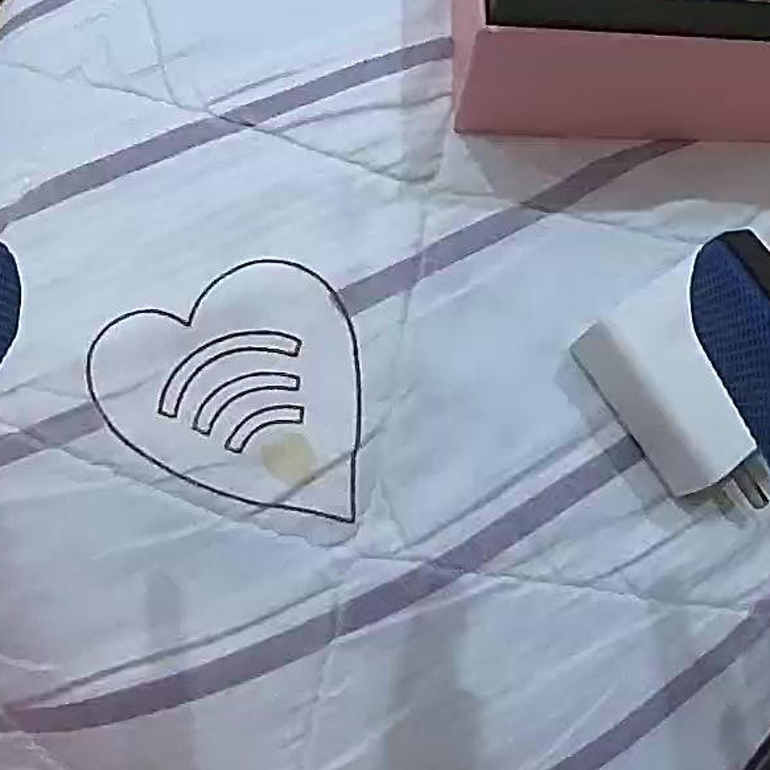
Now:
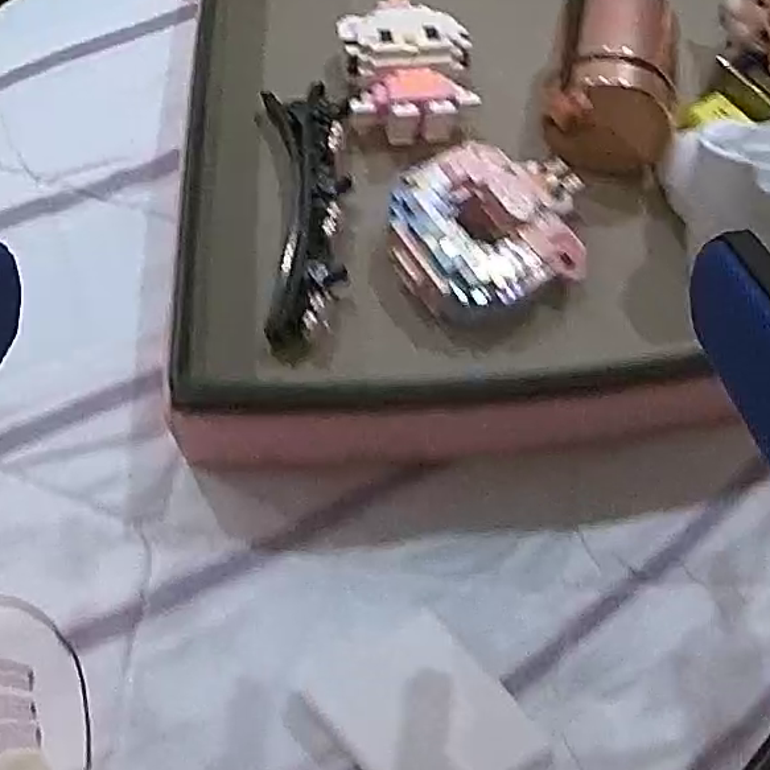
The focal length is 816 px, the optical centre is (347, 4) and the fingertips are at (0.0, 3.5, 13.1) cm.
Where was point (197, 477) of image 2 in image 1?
[466, 142]
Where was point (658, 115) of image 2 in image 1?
out of view
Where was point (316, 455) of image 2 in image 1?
[579, 118]
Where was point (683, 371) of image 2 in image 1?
out of view
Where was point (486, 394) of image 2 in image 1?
[754, 26]
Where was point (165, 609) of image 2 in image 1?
[440, 266]
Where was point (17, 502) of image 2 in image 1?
[286, 162]
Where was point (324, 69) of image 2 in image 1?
out of view
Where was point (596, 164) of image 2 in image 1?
out of view
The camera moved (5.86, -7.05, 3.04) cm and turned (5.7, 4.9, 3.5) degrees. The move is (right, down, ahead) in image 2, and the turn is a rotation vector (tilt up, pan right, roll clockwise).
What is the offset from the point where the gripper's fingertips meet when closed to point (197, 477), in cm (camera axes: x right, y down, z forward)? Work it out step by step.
Same point in image 1: (466, 142)
Lens distortion: too large to triangulate
Depth by eye ≈ 19.2 cm
Right of the camera ≈ -4.1 cm
Down from the camera ≈ 12.8 cm
Offset = (right, down, depth) - fingertips = (-4.1, 12.8, 19.2) - (0.0, 3.5, 13.1) = (-4.1, 9.3, 6.1) cm
Is that point where the fingertips would close? no
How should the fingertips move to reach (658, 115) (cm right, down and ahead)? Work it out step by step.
Same point in image 1: out of view, so can't triangulate
Depth by eye ≈ 25.0 cm
Right of the camera ≈ 10.1 cm
Down from the camera ≈ 3.6 cm
Offset = (right, down, depth) - fingertips = (10.1, 3.6, 25.0) - (0.0, 3.5, 13.1) = (10.1, 0.1, 11.9) cm
Is that point where the fingertips would close? no
